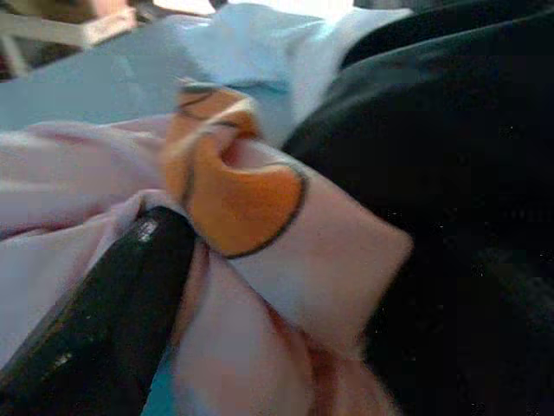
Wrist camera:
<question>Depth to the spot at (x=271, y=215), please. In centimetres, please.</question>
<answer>7.5 cm</answer>
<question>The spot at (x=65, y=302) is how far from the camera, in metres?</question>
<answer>0.062 m</answer>
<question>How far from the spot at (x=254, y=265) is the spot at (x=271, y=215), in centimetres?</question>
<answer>1.2 cm</answer>
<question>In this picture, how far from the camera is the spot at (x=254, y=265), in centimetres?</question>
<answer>7.8 cm</answer>
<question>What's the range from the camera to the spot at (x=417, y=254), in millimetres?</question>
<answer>79 mm</answer>
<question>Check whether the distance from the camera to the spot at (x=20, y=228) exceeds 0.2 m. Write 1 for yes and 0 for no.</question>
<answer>0</answer>
